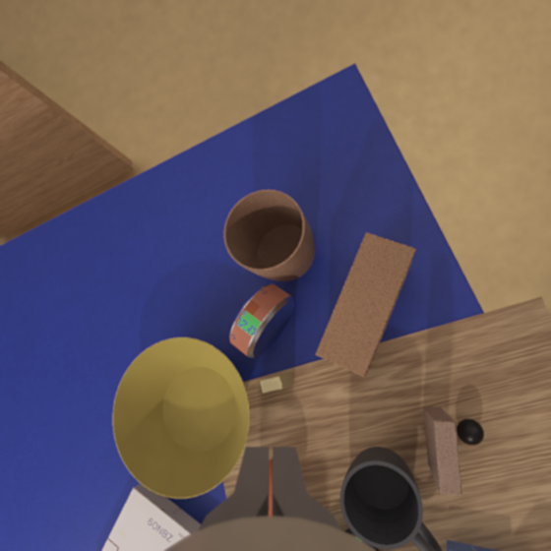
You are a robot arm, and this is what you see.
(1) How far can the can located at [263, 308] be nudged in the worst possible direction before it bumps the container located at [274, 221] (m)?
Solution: 0.007
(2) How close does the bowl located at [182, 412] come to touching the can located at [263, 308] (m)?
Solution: 0.015
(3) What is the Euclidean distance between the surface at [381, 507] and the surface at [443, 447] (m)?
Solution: 0.135
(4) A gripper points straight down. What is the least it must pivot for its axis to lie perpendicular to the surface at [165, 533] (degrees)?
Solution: 0
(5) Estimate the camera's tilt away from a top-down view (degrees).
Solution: 19
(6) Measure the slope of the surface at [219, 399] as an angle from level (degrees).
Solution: 0
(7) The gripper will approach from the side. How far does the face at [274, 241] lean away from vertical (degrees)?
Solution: 90
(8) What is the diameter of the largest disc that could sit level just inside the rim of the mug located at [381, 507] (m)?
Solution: 0.066
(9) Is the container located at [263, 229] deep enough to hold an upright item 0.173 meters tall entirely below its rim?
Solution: No.
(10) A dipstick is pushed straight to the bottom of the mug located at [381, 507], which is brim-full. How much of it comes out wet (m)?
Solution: 0.071
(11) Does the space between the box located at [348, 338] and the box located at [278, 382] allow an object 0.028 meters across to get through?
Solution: Yes.
